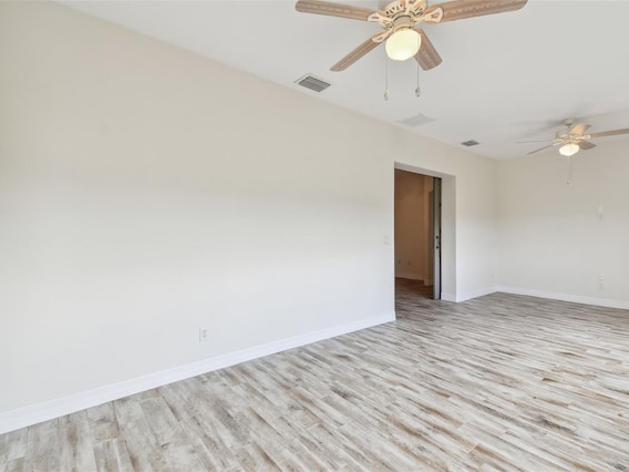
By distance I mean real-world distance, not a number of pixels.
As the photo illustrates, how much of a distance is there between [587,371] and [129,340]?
4122mm

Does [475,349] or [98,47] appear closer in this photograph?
[98,47]

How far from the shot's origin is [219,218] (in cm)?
298

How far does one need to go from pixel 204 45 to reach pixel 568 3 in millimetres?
2858

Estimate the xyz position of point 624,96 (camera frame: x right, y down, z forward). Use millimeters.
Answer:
(3661, -1644, 3574)

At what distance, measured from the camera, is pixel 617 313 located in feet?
16.2

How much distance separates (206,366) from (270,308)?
2.69 ft

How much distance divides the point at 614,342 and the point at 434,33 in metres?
4.06

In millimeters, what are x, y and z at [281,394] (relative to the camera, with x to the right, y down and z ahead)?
(-263, 1285, 2494)

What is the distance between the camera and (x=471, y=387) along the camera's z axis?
2589 millimetres

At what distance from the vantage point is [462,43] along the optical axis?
2.62m

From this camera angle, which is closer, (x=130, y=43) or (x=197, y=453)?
(x=197, y=453)

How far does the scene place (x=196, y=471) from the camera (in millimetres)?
1700

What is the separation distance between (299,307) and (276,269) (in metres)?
0.56

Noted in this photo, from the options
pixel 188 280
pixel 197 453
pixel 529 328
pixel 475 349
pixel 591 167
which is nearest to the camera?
pixel 197 453

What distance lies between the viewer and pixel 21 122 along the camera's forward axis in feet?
7.04

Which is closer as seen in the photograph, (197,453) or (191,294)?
(197,453)

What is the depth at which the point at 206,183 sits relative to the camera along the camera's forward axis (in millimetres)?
2898

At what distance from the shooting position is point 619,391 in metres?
2.50

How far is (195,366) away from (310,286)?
4.79 ft

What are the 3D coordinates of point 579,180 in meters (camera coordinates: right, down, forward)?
(5.00, -1.05, 5.71)

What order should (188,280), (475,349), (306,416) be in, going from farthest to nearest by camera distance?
1. (475,349)
2. (188,280)
3. (306,416)

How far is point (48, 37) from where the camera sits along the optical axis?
2236mm
